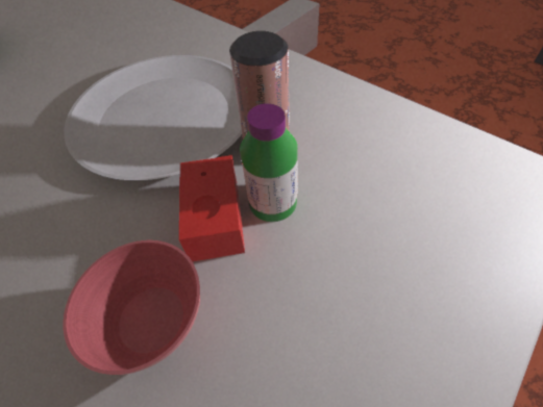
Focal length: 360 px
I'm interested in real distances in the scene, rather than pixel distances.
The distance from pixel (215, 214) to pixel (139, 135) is 0.181m.
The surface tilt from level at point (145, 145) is 0 degrees.
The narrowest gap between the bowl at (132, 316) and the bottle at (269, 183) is 0.081m.
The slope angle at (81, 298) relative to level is 73 degrees.
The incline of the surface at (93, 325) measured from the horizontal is 62 degrees.
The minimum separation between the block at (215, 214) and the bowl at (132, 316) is 0.008m.
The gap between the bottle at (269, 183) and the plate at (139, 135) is 0.051m.
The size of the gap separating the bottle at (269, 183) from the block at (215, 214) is 0.010m.
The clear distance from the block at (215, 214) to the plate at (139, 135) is 0.007m.
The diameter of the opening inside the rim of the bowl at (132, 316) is 0.095m.
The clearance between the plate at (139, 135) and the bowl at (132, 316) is 0.091m.
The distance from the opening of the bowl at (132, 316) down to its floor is 0.044m.
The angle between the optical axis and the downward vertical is 35 degrees.
